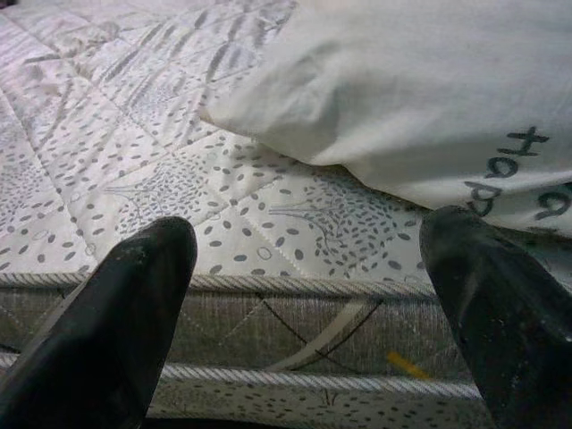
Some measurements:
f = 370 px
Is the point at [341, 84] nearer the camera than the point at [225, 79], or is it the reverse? the point at [341, 84]
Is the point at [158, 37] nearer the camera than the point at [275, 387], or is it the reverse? the point at [275, 387]
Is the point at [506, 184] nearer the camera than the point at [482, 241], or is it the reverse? the point at [482, 241]
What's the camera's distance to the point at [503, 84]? about 16.8 cm
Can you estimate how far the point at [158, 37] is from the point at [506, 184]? about 55.5 cm
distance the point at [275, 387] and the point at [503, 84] about 22.4 cm
